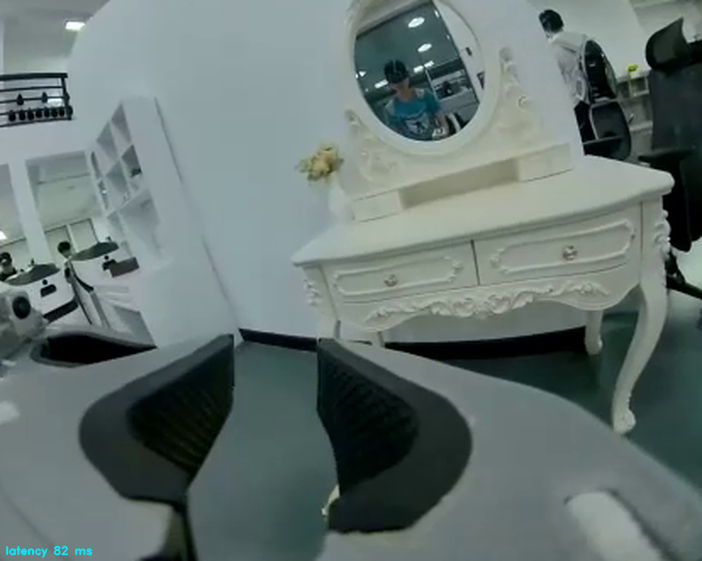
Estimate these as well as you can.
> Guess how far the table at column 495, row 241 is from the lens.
About 55.8 centimeters.
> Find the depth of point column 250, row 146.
Its depth is about 105.2 centimeters.
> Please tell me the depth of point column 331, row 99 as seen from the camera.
About 84.8 centimeters from the camera.
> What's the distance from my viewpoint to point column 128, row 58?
The camera is 95.1 centimeters from point column 128, row 58.
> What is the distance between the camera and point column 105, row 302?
Depth: 147.2 centimeters.
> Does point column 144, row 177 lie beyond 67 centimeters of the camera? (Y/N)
Y
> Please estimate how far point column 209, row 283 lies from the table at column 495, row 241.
I get 158.9 centimeters.
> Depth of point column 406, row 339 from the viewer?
129.7 centimeters.
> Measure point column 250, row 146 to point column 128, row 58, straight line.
Roughly 146.5 centimeters in a straight line.
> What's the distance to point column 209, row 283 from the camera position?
The depth is 154.3 centimeters.
